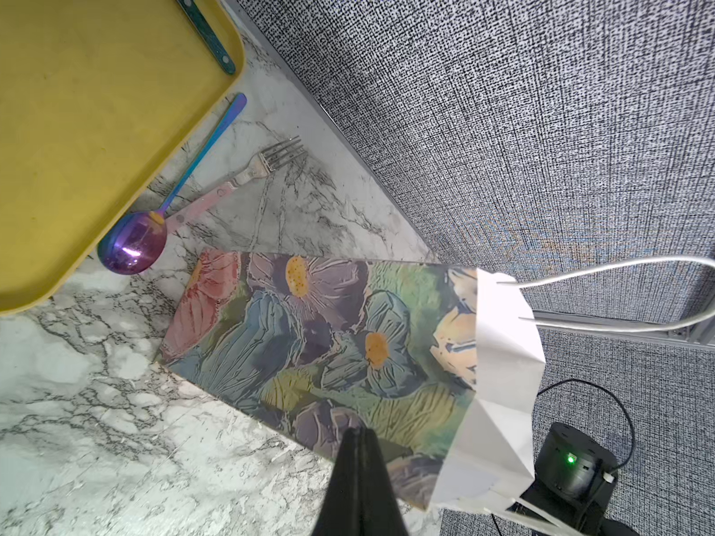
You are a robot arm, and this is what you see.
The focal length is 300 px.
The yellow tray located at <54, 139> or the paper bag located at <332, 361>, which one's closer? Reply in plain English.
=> That's the paper bag.
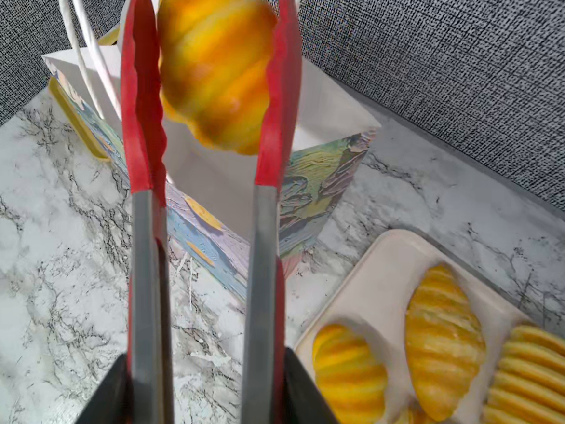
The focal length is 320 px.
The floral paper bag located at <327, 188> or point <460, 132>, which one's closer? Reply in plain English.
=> That's the floral paper bag located at <327, 188>.
